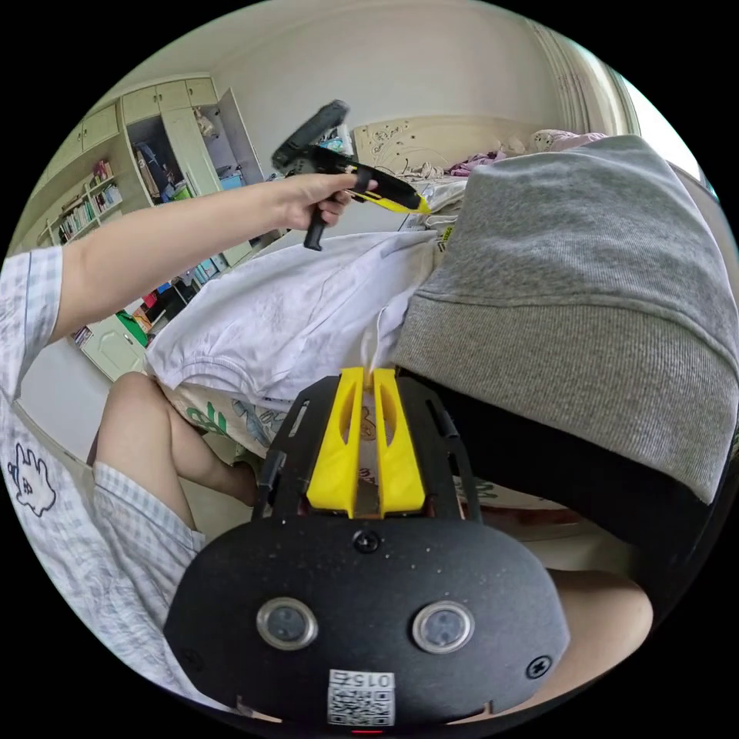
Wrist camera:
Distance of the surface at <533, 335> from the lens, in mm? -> Maybe 100 millimetres.
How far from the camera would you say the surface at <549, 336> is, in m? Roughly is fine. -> Estimated at 0.09 metres.
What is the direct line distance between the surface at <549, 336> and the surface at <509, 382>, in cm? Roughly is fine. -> Approximately 3 centimetres.
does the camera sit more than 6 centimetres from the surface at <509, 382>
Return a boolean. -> true
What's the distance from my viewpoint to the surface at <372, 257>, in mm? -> It's about 308 millimetres away.
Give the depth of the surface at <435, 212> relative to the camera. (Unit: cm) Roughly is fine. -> 42 centimetres.
